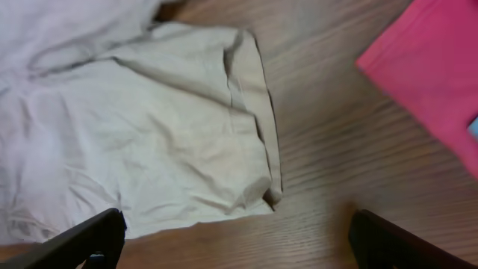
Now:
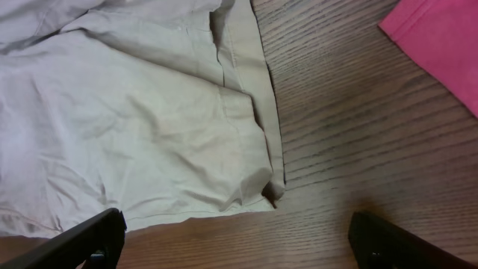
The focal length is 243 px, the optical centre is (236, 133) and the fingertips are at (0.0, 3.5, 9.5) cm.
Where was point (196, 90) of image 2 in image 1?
[208, 109]
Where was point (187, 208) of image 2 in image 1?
[196, 212]
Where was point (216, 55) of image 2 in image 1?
[227, 82]
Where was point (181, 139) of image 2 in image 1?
[193, 151]
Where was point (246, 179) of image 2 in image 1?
[249, 186]
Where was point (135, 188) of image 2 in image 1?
[148, 195]
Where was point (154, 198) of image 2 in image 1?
[165, 204]
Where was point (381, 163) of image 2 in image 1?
[361, 172]
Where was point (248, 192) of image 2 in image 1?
[251, 197]
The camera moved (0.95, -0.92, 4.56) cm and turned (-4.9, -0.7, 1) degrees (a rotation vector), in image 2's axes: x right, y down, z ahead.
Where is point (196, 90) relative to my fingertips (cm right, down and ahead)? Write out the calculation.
Same point in image 1: (208, 109)
Lens distortion: small
Corrected for the turn = (208, 109) rotated by (4.9, 0.7, -1) degrees = (210, 88)
Disparity in x = 210 - 196 = 14 px
Pixels from centre = 210 - 236 = -26 px
Depth = (focal length * move right - pixels from centre * move ahead) / disparity = (243 * 0.95 - (-26) * 4.56) / 14 = (230.85 - (-118.56)) / 14 = 349.41 / 14 = 25.0 cm
Right of the camera = (x - centre x) * depth / focal length = (196 - 236) * 25.0 / 243 = -4.1 cm
Down from the camera = (y - centre y) * depth / focal length = (90 - 133) * 25.0 / 243 = -4.4 cm
Offset = (right, down, depth) - fingertips = (-4.1, -4.4, 25.0) - (0.0, 3.5, 9.5) = (-4.1, -7.9, 15.5) cm
Between the fingers? no
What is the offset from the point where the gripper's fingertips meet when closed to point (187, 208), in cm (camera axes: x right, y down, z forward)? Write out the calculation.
Same point in image 1: (196, 212)
Lens distortion: small
Corrected for the turn = (196, 212) rotated by (4.9, 0.7, -1) degrees = (201, 190)
Disparity in y = 190 - 208 = -18 px
Pixels from centre = 190 - 133 = 57 px
Depth = (focal length * move down - pixels from centre * move ahead) / disparity = (243 * (-0.92) - 57 * 4.56) / (-18) = (-223.56 - 259.92) / (-18) = -483.48 / (-18) = 26.9 cm
Right of the camera = (x - centre x) * depth / focal length = (187 - 236) * 26.9 / 243 = -5.4 cm
Down from the camera = (y - centre y) * depth / focal length = (208 - 133) * 26.9 / 243 = 8.3 cm
Offset = (right, down, depth) - fingertips = (-5.4, 8.3, 26.9) - (0.0, 3.5, 9.5) = (-5.4, 4.8, 17.4) cm
Between the fingers? no
